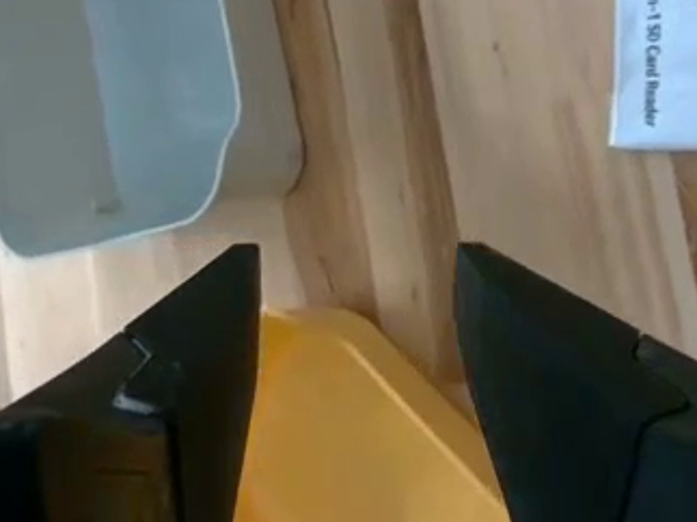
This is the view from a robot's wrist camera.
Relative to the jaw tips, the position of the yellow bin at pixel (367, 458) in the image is lower.
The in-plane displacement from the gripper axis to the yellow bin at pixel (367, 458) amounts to 0.018m right and 0.186m down.
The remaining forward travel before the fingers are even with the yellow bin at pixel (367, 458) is 0.161m.
